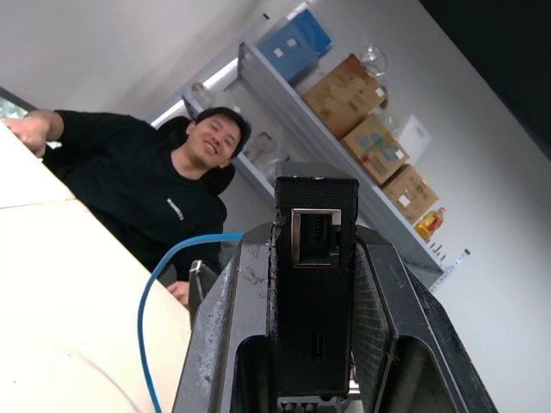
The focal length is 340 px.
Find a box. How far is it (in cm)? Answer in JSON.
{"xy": [372, 144], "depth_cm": 142.7}
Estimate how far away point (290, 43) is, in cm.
139.8
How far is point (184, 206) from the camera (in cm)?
95.2
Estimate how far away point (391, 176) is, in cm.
148.5
